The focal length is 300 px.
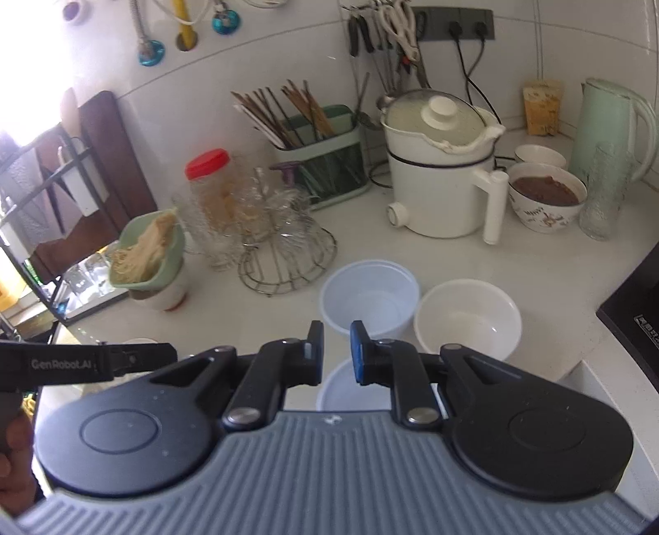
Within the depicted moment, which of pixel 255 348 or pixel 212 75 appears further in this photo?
pixel 212 75

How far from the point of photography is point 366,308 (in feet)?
1.310

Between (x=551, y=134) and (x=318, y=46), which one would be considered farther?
(x=551, y=134)

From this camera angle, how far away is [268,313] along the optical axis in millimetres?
426

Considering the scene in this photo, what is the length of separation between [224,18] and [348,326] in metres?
0.571

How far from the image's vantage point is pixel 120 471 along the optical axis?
1.23 inches

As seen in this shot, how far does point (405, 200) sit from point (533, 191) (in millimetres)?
232

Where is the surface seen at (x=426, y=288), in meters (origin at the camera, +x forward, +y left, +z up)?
(0.400, -0.126, -0.049)

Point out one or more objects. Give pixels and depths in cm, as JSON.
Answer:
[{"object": "white electric pot", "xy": [440, 181], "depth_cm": 39.6}, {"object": "desk", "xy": [547, 271], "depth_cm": 36.7}]

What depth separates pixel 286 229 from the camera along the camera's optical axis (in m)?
0.414

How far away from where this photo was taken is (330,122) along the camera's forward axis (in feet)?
1.759

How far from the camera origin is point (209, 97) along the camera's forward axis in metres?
0.510

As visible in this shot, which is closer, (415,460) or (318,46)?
(415,460)

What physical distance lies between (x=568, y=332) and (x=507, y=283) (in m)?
0.115

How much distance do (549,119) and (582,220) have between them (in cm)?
48.2

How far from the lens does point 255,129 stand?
22.60 inches

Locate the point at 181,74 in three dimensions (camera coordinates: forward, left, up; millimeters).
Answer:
(465, 296, 344)

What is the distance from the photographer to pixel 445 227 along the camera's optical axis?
0.450 meters
